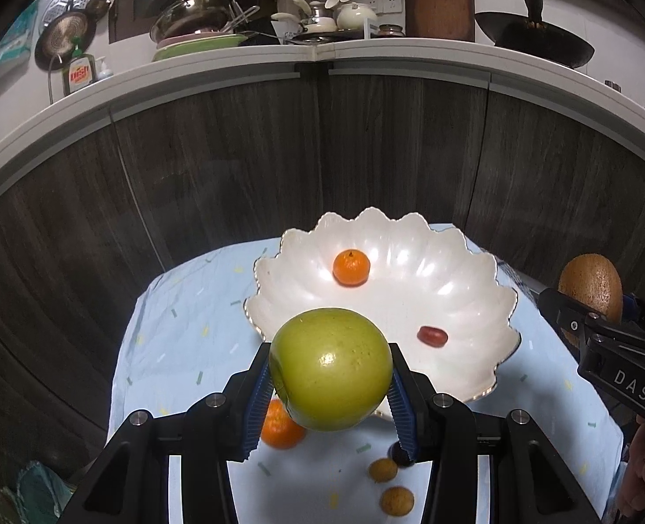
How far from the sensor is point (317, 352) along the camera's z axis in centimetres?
8.0

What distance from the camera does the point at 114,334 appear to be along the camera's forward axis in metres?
0.41

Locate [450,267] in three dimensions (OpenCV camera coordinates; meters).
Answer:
(0.166, 0.006, 0.324)

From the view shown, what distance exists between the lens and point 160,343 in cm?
28.1

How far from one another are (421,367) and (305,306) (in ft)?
0.49

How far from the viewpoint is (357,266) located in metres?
0.33

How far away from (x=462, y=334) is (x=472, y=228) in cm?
27.4

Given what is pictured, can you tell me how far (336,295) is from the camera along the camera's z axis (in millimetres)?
332

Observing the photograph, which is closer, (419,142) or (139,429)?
(139,429)

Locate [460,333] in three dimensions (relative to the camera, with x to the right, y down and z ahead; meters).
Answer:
(0.154, 0.078, 0.267)

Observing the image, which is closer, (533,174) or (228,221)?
(533,174)

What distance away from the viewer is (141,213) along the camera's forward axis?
1.276ft

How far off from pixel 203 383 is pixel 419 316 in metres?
0.25

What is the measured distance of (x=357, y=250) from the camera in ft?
1.20

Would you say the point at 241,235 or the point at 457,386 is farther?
the point at 241,235

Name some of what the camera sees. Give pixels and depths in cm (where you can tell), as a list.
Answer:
- light blue cloth (169, 333): 29.5 cm
- white scalloped bowl (472, 302): 28.4 cm
- green apple (331, 369): 7.7 cm
- kiwi (591, 284)
- red date (431, 335): 25.8 cm

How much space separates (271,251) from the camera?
1.387ft
